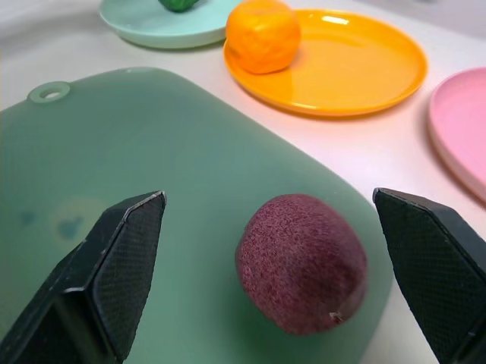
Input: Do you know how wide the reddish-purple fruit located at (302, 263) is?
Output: Something like 6.0 centimetres.
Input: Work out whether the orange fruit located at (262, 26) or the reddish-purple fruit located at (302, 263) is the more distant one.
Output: The orange fruit is further.
